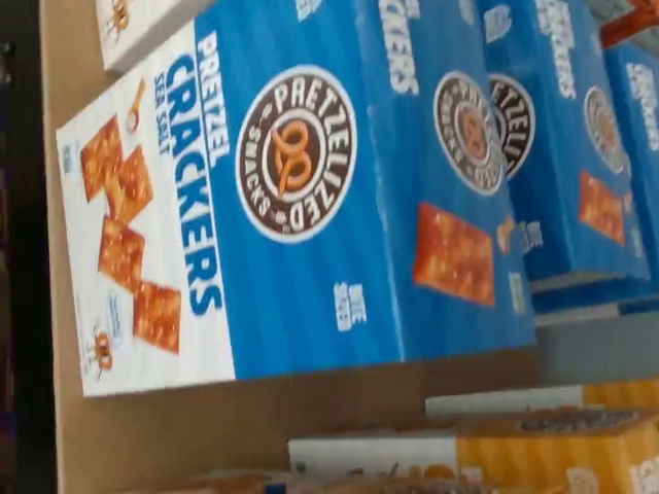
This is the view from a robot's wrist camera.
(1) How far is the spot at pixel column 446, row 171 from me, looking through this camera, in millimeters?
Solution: Maybe 189 millimeters.
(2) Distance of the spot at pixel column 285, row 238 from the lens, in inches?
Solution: It's roughly 8.0 inches from the lens.
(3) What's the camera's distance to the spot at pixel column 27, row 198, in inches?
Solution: Its depth is about 13.7 inches.
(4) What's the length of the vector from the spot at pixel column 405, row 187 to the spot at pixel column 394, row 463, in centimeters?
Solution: Approximately 19.6 centimeters.
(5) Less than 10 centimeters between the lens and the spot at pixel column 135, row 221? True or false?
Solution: false
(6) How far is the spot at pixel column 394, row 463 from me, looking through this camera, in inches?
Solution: 12.9 inches, roughly.
